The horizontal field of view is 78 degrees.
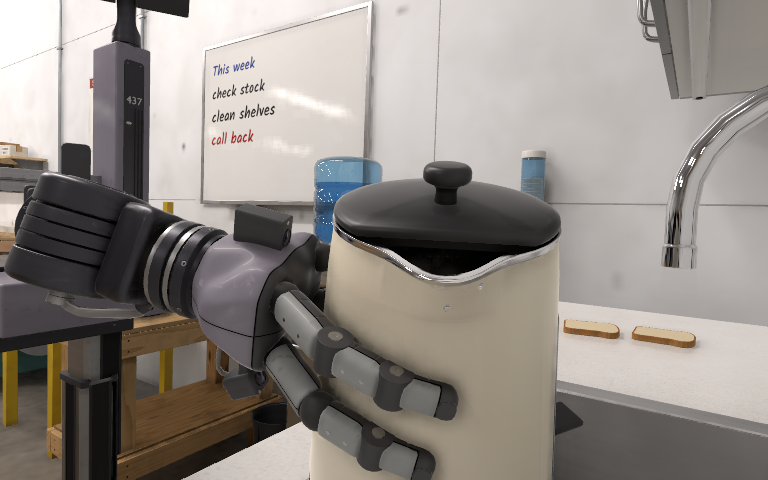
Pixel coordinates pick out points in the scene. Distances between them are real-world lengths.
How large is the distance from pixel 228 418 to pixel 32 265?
203.4cm

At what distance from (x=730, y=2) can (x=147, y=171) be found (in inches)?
46.68

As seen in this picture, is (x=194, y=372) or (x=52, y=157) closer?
(x=194, y=372)

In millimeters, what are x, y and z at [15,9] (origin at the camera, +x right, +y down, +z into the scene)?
(-3321, -2077, 4245)

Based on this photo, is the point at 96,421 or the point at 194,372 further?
the point at 194,372

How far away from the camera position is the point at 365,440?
8.57 inches

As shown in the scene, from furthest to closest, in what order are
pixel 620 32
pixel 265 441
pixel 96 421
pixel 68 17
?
pixel 68 17 > pixel 620 32 > pixel 96 421 > pixel 265 441

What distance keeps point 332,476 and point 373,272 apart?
126mm

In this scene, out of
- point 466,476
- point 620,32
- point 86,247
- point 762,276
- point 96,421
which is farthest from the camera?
point 620,32

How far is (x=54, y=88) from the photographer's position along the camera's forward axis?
3838 mm

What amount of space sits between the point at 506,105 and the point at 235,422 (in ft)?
5.831

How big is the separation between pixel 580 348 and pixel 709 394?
24.9 centimetres

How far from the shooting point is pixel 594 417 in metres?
0.650

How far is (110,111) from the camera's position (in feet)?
3.509

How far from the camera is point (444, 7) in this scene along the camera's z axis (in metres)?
1.886

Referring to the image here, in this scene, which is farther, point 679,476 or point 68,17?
point 68,17

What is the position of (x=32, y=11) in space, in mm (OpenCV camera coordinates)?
(-3019, -1962, 4045)

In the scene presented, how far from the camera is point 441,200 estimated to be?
0.232 meters

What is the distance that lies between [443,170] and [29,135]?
5.086m

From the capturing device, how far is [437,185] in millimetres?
225

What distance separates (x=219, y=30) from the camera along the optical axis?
266.5 cm

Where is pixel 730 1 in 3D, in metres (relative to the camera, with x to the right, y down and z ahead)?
(0.532, -0.366, 0.724)

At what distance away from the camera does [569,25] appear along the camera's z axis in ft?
5.328
